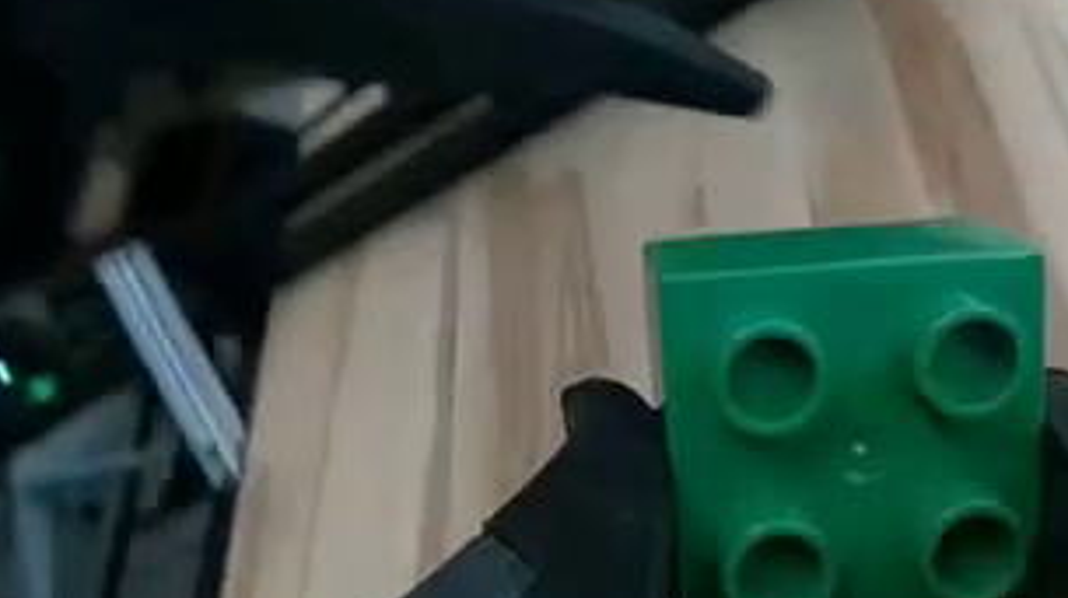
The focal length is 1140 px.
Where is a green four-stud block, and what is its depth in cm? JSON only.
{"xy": [852, 470], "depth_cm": 9.3}
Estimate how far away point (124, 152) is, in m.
0.16
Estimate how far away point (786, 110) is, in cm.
45.7
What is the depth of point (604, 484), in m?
0.08
